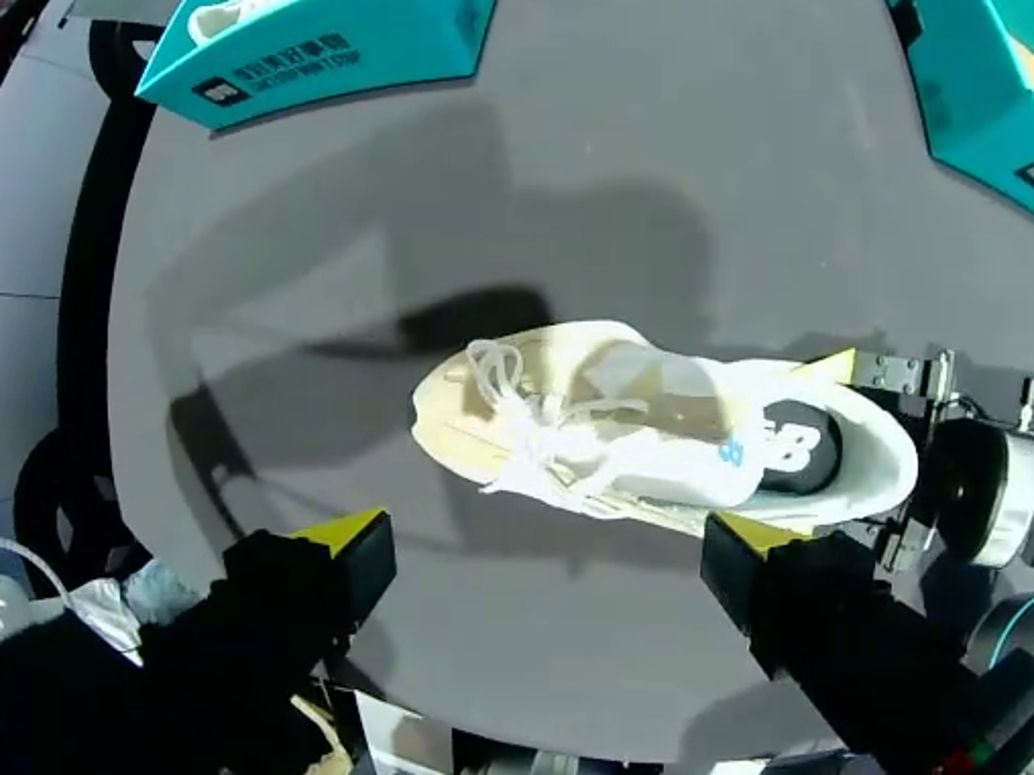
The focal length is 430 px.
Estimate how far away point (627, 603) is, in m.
0.29
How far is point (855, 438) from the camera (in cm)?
19.7
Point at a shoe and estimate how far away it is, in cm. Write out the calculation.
Position in the image: (597, 424)
Edges: (645, 522), (682, 356)
Size in the image = sqrt((682 - 645)^2 + (522 - 356)^2) = 170 px
True size ≈ 8.4 cm
Distance = focal length * true size / size in the image = 430 * 8.4 / 170 = 21.2 cm
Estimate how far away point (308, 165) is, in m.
0.32
